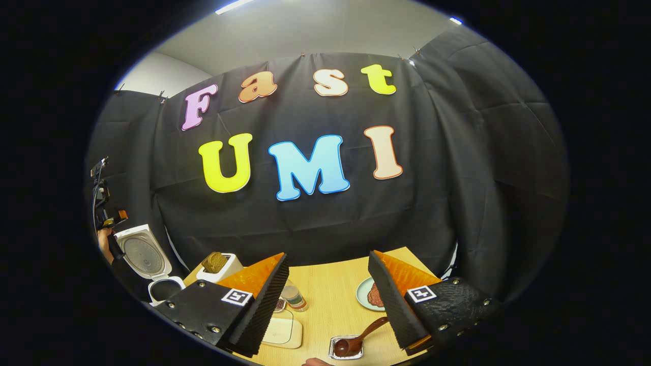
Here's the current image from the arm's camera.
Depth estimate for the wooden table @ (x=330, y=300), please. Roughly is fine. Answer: Roughly 43 centimeters.
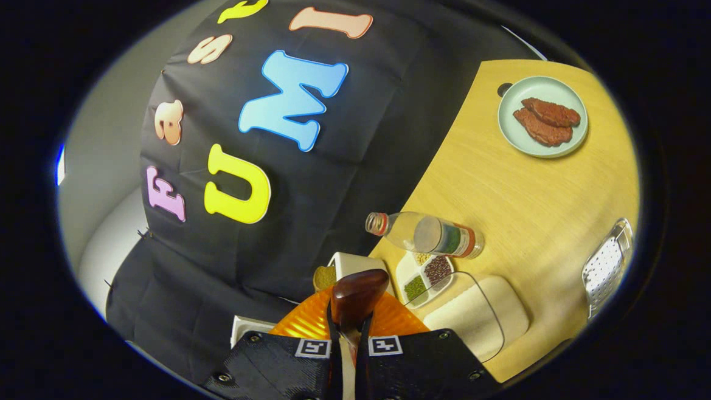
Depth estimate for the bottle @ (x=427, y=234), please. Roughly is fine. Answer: Roughly 26 centimeters.
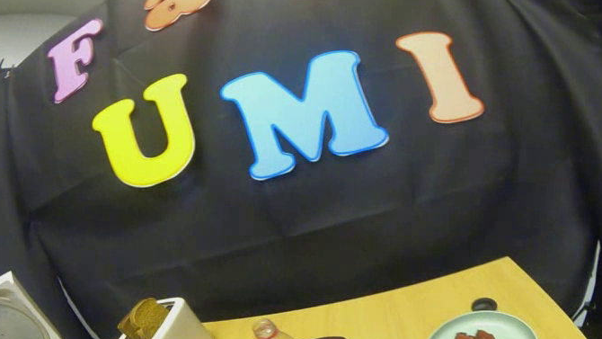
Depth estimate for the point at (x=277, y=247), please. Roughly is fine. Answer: Roughly 72 centimeters.
